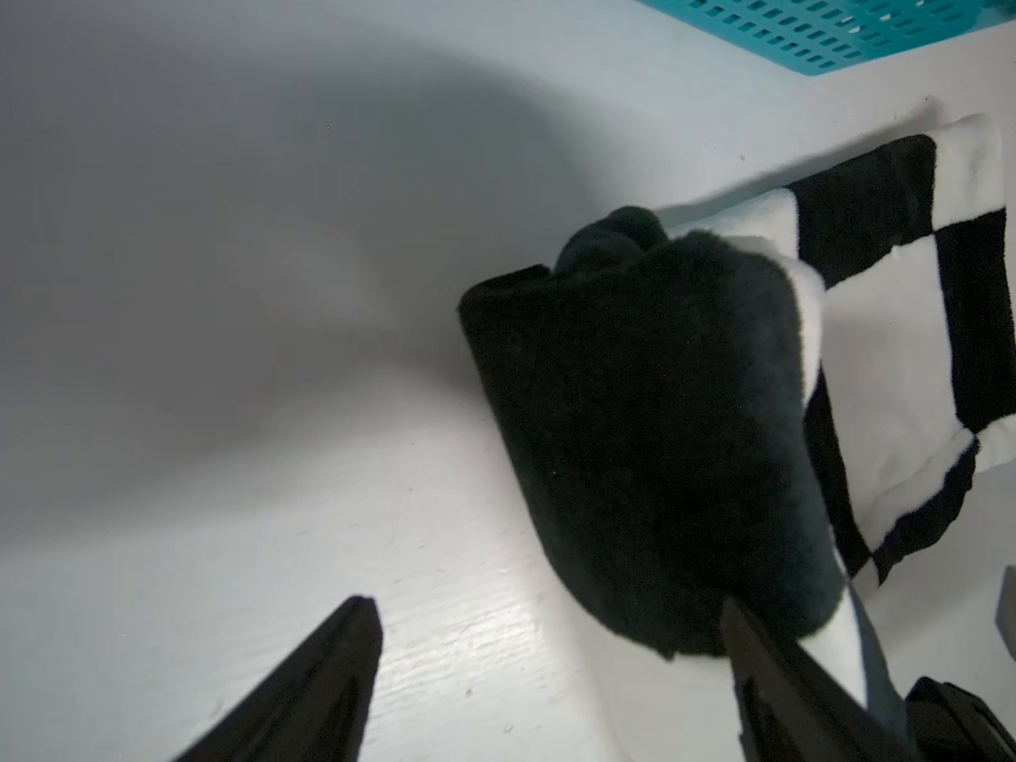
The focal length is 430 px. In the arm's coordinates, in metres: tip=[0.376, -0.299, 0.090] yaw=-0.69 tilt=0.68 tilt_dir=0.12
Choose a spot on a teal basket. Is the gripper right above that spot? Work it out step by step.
Teal basket: at (813, 35)
Where the gripper would land: (459, 519)
Error right in the picture ~ 0.162 m
Error up in the picture ~ 0.204 m
Picture right, in the arm's axes = (cos(yaw), sin(yaw)) = (cos(-0.69), sin(-0.69)) = (0.771, -0.637)
Picture up, in the arm's axes = (-sin(yaw), cos(yaw)) = (0.637, 0.771)
Move = error right * picture right + error up * picture up = 0.162 * (0.771, -0.637) + 0.204 * (0.637, 0.771) = (0.255, 0.054) m
New position = tip + move = (0.376, -0.299) + (0.255, 0.054) = (0.631, -0.245) m
Distance to move = sqrt(0.255**2 + 0.054**2) = 0.261 m
Lined up (within 0.02 m)? 0.261 >= 0.02, so no
